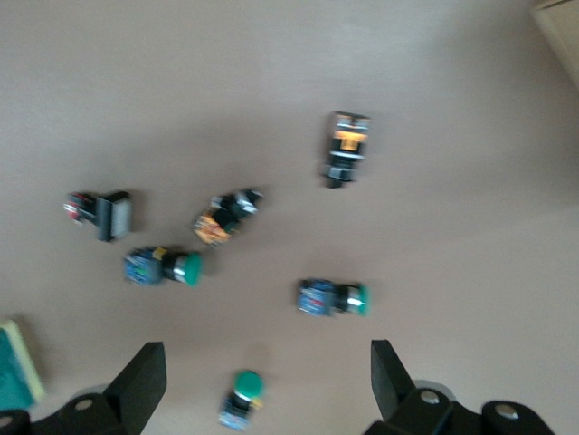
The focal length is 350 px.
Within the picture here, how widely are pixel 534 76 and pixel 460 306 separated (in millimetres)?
271

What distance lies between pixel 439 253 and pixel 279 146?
226 mm

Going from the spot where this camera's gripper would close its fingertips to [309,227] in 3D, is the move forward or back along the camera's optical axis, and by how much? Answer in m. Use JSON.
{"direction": "forward", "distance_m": 0.237}

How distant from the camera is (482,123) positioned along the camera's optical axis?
0.364 m

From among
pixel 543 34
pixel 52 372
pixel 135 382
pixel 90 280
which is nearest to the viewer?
pixel 135 382

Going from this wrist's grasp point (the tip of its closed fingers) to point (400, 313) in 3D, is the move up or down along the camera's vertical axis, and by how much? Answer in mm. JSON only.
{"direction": "down", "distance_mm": 59}

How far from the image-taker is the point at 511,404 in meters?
0.096

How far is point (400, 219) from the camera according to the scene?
1.309 feet

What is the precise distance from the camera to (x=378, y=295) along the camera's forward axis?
0.432 meters

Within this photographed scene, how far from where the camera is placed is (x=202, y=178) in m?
0.381

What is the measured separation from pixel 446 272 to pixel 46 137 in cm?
47.3

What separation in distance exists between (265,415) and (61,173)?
41.1 cm

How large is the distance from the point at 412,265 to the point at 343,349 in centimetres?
14.4

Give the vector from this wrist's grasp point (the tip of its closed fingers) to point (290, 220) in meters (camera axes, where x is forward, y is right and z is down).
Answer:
(0.234, 0.010, -0.058)

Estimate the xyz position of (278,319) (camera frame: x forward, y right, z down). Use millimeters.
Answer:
(443, -17, 127)

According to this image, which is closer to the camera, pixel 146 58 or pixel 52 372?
pixel 146 58

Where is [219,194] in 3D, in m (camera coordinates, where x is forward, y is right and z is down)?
(0.387, -0.080, -0.027)

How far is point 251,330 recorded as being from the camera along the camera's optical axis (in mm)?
448

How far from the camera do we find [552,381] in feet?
1.576

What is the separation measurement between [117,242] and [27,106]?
0.542ft

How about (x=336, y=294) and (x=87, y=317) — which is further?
(x=87, y=317)

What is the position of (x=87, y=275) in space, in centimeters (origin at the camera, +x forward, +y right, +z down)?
(42.0, -24.7, 6.9)

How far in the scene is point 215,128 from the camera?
0.363 metres

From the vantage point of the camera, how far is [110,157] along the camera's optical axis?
0.372 m

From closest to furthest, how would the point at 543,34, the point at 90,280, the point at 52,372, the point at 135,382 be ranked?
the point at 135,382 < the point at 543,34 < the point at 90,280 < the point at 52,372

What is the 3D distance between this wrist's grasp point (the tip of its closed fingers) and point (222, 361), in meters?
0.337

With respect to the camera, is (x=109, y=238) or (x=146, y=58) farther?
(x=109, y=238)
